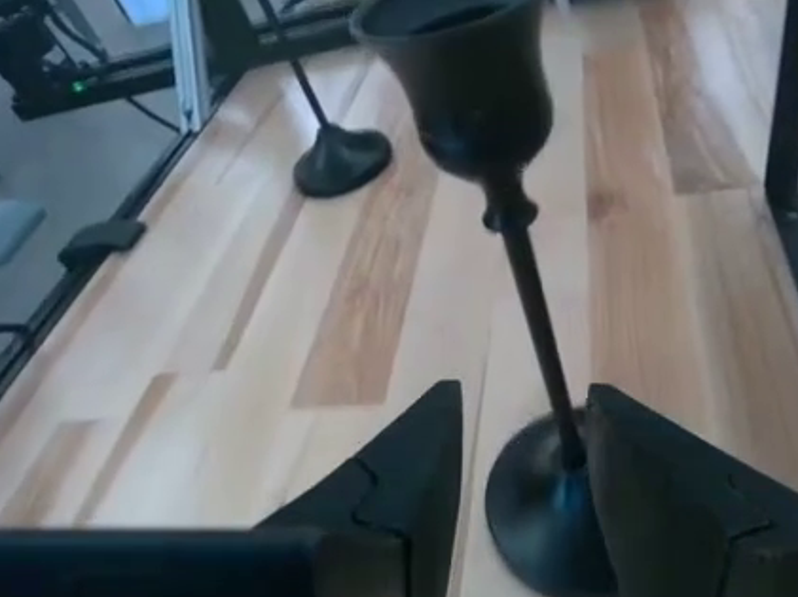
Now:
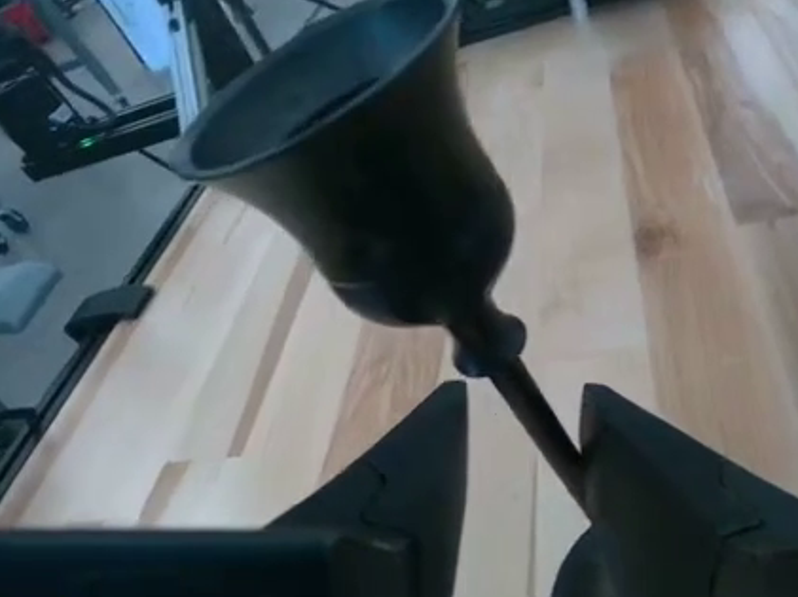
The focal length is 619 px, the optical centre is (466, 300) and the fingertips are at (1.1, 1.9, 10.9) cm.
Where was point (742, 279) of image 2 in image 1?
[674, 242]
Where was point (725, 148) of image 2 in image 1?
[675, 130]
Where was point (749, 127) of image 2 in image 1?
[698, 113]
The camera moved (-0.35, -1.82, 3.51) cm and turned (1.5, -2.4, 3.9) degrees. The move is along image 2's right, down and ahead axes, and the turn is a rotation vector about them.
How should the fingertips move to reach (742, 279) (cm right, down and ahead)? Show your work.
In image 1: (674, 242)
Lens distortion: small
With the camera's turn undone = (674, 242) rotated by (-1.5, 2.4, -3.9) degrees = (699, 242)
Parallax in x = 699 - 742 = -43 px
Pixels from centre = 699 - 466 = 233 px
Depth = (focal length * move right - pixels from centre * move ahead) / parallax = (619 * (-0.35) - 233 * 3.51) / (-43) = (-216.65 - 817.83) / (-43) = -1034.48 / (-43) = 24.1 cm
Right of the camera = (x - centre x) * depth / focal length = (742 - 466) * 24.1 / 619 = 10.7 cm
Down from the camera = (y - centre y) * depth / focal length = (279 - 300) * 24.1 / 619 = -0.8 cm
Offset = (right, down, depth) - fingertips = (10.7, -0.8, 24.1) - (1.1, 1.9, 10.9) = (9.6, -2.7, 13.2) cm
Between the fingers? no
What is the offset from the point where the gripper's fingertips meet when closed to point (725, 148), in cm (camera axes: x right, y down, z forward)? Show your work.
In image 1: (675, 130)
Lens distortion: small
With the camera's turn undone = (675, 130) rotated by (-1.5, 2.4, -3.9) degrees = (691, 130)
Parallax in x = 691 - 725 = -34 px
Pixels from centre = 691 - 466 = 225 px
Depth = (focal length * move right - pixels from centre * move ahead) / parallax = (619 * (-0.35) - 225 * 3.51) / (-34) = (-216.65 - 789.75) / (-34) = -1006.4 / (-34) = 29.6 cm
Right of the camera = (x - centre x) * depth / focal length = (725 - 466) * 29.6 / 619 = 12.4 cm
Down from the camera = (y - centre y) * depth / focal length = (148 - 300) * 29.6 / 619 = -7.3 cm
Offset = (right, down, depth) - fingertips = (12.4, -7.3, 29.6) - (1.1, 1.9, 10.9) = (11.3, -9.2, 18.7) cm
Between the fingers? no
